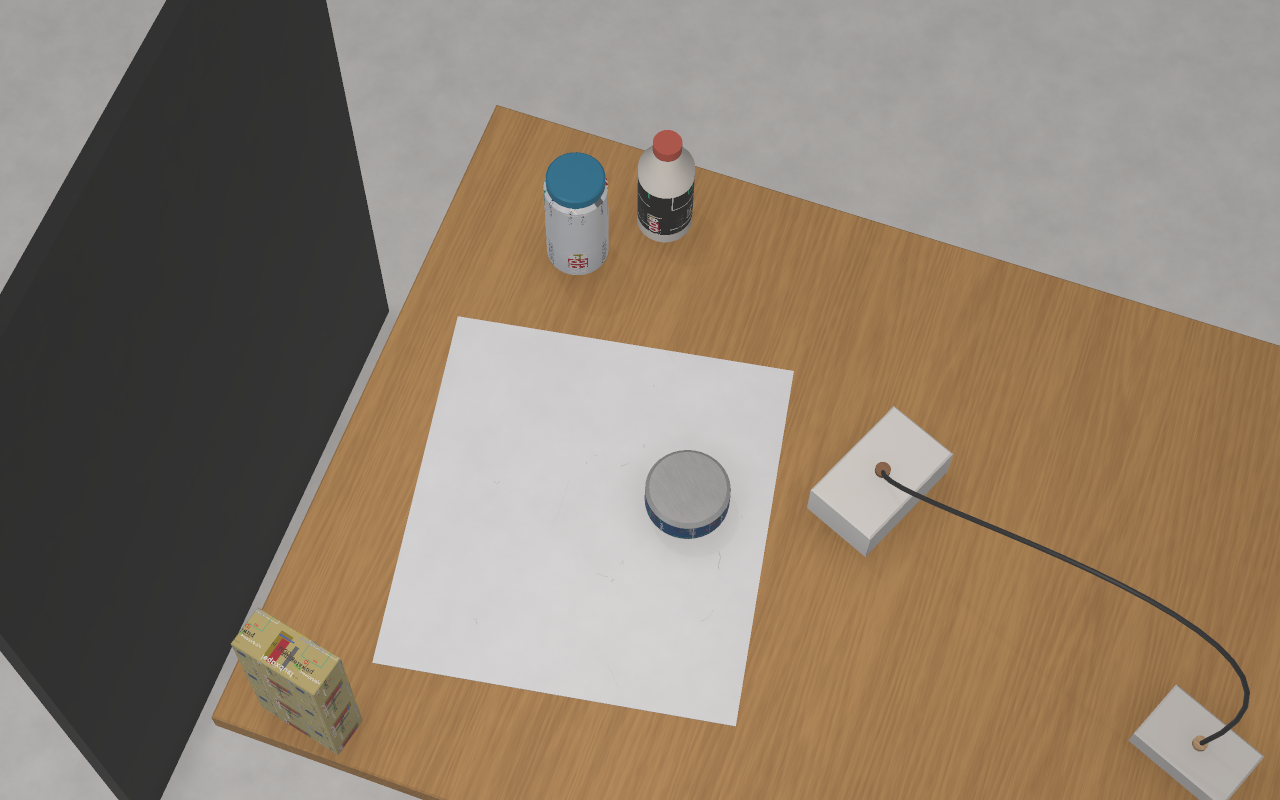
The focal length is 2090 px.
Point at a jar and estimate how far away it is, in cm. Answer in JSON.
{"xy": [576, 213], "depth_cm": 209.1}
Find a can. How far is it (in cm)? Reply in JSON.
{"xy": [687, 494], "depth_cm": 205.9}
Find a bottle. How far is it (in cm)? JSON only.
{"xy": [665, 188], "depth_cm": 213.3}
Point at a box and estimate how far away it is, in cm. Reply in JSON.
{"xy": [298, 680], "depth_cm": 181.8}
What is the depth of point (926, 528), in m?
2.08
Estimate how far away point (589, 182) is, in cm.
208.5
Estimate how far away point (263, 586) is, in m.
2.71
